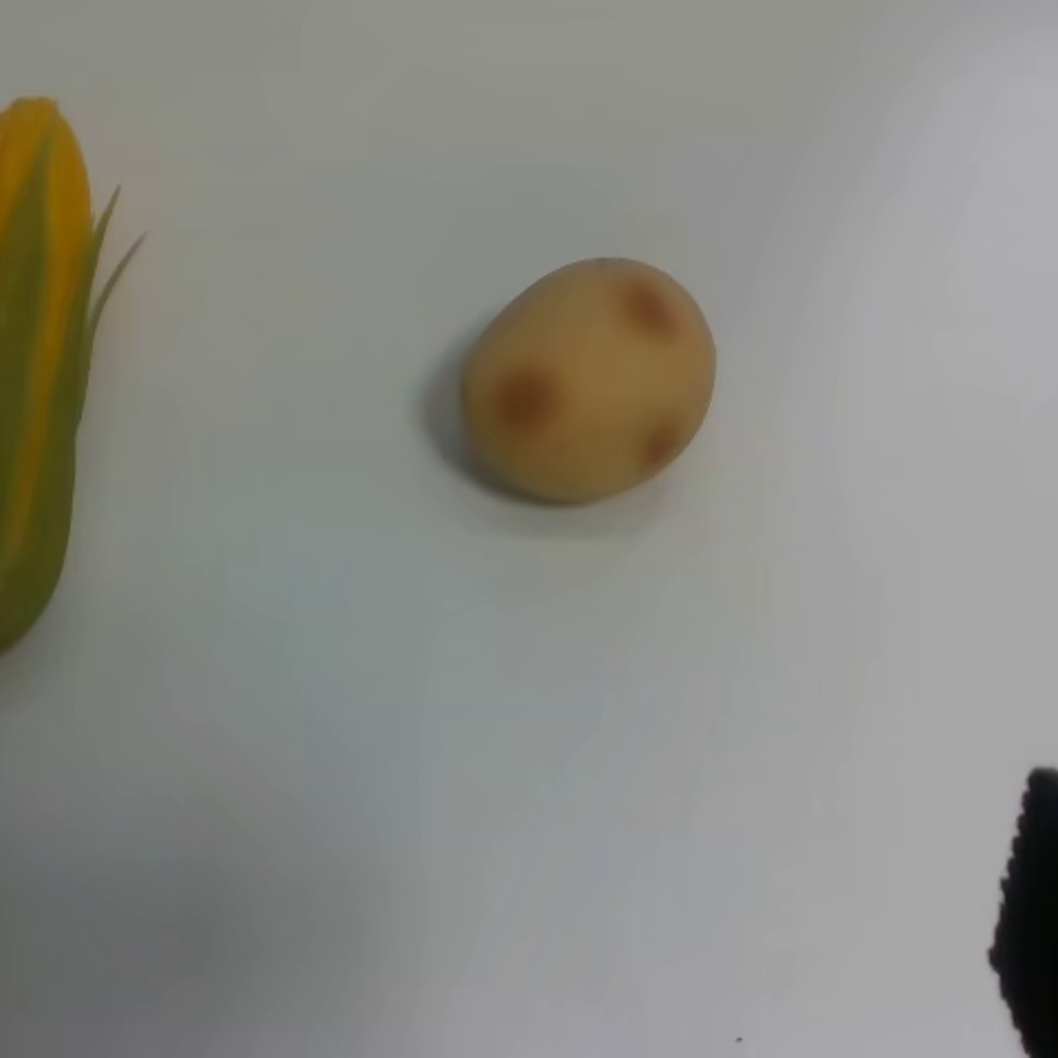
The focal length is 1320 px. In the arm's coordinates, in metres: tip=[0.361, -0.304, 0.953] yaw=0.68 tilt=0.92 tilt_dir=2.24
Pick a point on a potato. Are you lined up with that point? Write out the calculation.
Potato: at (587, 384)
Spot straight below the gripper: below the picture
Error right in the picture ≈ 0.038 m
Error up in the picture ≈ 0.183 m
Picture right, in the arm's axes = (cos(yaw), sin(yaw)) = (cos(0.68), sin(0.68)) = (0.778, 0.629)
Picture up, in the arm's axes = (-sin(yaw), cos(yaw)) = (-0.629, 0.778)
Move = error right × picture right + error up × picture up = 0.038 × (0.778, 0.629) + 0.183 × (-0.629, 0.778) = (-0.086, 0.166) m
Goal = tip + move = (0.361, -0.304) + (-0.086, 0.166) = (0.275, -0.138) m
Length of the move = √((-0.086)² + 0.166²) = 0.187 m
Lined up (within 0.02 m)? 0.187 ≥ 0.02, so no
